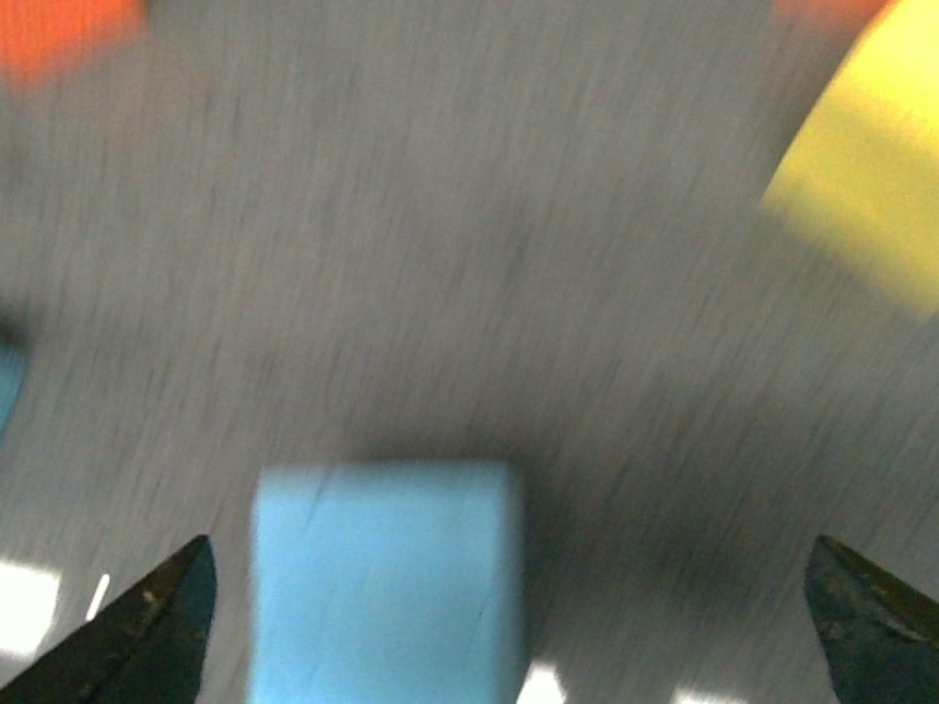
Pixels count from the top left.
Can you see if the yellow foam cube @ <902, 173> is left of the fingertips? no
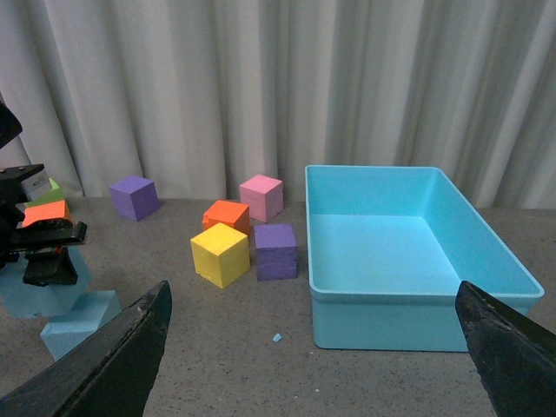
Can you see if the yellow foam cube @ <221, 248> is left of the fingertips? yes
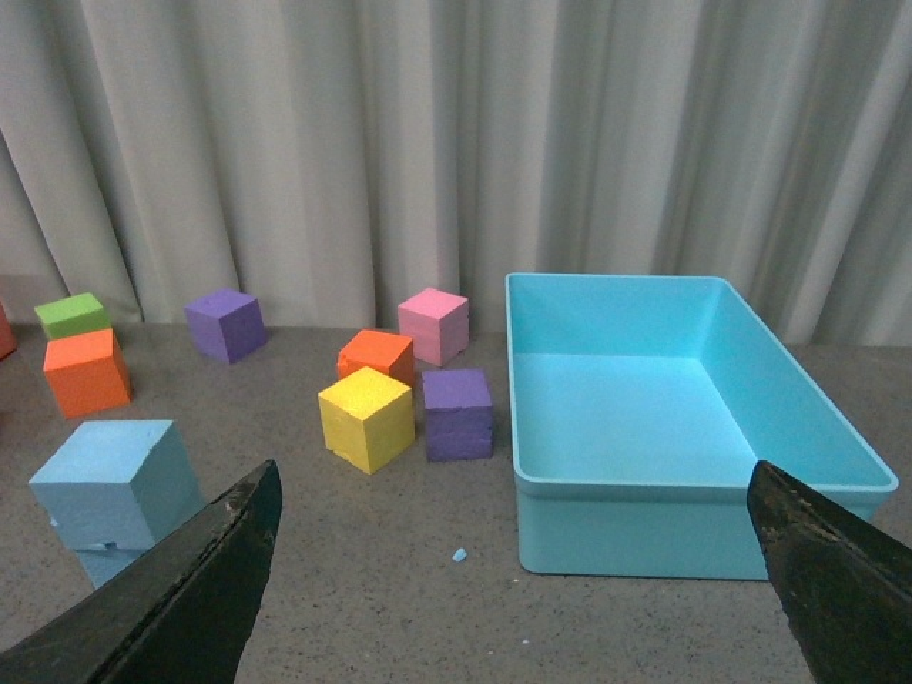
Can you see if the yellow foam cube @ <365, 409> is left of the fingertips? yes
